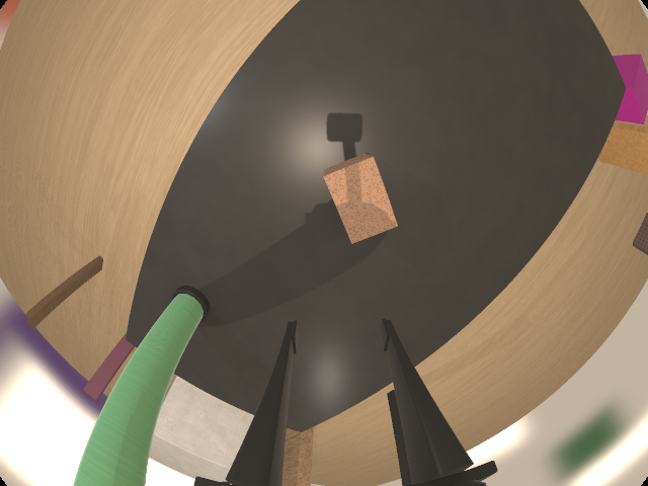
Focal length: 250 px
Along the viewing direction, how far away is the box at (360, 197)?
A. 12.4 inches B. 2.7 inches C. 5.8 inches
A. 12.4 inches
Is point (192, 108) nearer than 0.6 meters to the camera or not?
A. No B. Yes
A. No
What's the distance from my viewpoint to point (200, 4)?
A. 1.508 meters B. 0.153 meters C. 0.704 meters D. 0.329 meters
C. 0.704 meters
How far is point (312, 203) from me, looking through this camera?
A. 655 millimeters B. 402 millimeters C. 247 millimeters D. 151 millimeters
B. 402 millimeters
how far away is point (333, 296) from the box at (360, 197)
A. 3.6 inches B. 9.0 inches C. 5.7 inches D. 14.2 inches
B. 9.0 inches
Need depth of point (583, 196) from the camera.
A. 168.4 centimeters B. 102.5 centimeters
B. 102.5 centimeters
